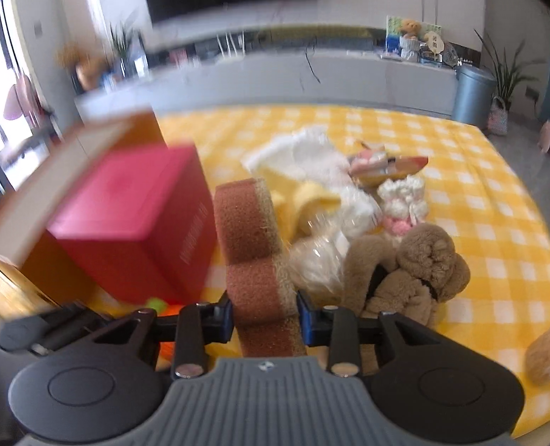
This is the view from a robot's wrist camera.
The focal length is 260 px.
**Where in the image can you see the yellow checked worktop?**
449,163

